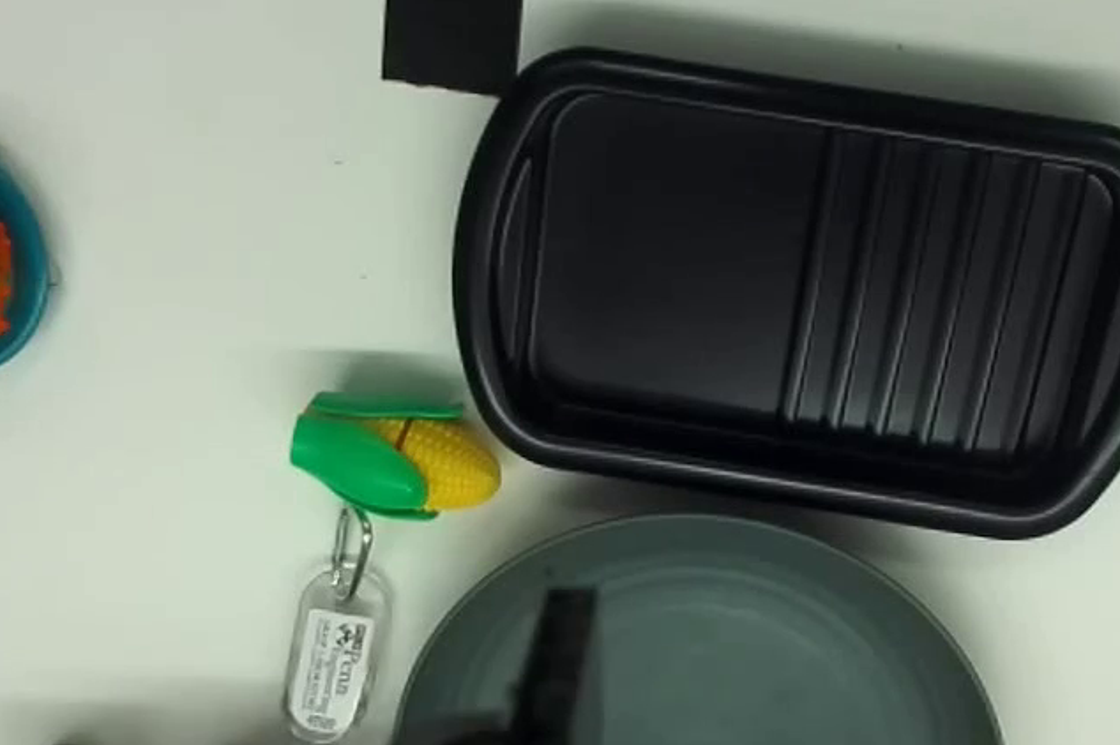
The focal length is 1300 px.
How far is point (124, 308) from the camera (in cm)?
51.4
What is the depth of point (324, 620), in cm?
53.7
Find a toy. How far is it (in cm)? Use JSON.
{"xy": [394, 451], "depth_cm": 48.7}
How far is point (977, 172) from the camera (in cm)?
46.1
